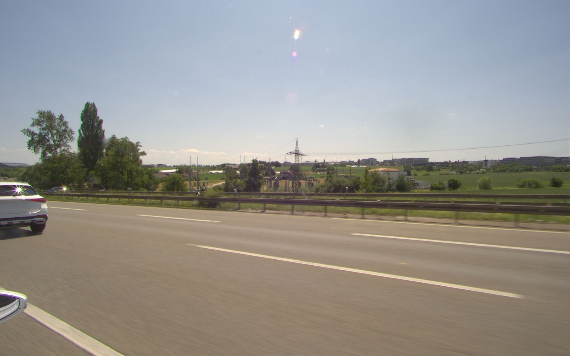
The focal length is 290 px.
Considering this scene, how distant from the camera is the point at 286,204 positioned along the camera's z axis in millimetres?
16291

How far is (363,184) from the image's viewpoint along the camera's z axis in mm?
33400

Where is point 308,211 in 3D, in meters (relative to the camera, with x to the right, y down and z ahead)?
(1.39, 1.58, 17.13)

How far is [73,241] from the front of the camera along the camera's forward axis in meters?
7.87

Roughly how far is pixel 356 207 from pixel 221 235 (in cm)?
745

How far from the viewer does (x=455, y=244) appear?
757 cm

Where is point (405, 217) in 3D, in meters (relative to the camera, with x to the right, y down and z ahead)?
(5.49, 1.49, 13.25)

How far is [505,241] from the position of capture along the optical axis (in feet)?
26.6

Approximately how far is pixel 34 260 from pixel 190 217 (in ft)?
26.0

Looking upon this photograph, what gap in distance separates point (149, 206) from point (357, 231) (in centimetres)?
1726

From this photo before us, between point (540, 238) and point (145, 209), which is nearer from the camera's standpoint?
point (540, 238)

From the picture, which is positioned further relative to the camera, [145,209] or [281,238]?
[145,209]

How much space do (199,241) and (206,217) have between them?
6345mm

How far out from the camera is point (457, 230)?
10.1 m

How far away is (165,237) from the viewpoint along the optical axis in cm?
848

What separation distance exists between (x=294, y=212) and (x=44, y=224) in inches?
447

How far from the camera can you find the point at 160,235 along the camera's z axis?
8.81 m

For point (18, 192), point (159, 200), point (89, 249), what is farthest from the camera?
point (159, 200)

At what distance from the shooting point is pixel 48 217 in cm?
833

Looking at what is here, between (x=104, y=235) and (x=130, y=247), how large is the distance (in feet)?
8.13

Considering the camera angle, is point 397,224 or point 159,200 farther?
point 159,200

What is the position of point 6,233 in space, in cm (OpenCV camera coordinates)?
(-887, 153, 925)

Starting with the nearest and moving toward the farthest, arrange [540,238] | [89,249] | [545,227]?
[89,249] < [540,238] < [545,227]
